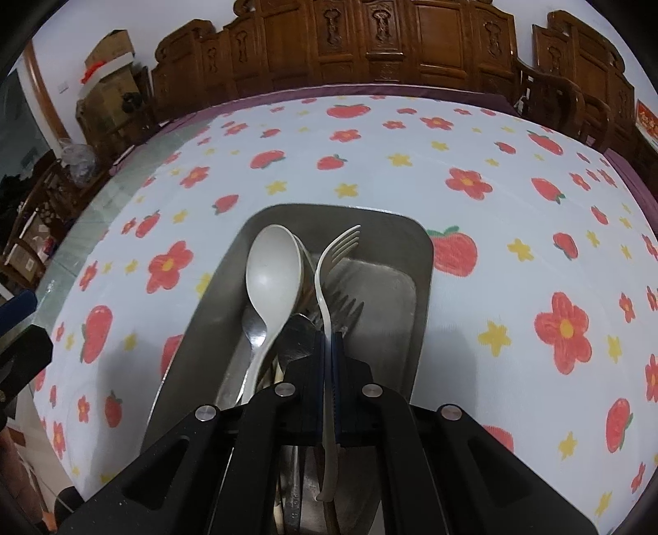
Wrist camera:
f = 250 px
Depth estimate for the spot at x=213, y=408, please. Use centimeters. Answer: Roughly 6.6cm
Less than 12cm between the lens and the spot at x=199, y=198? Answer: No
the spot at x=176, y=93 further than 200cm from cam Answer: No
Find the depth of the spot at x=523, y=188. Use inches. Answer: Roughly 8.7in
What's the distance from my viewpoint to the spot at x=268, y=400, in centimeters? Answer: Roughly 7.1cm
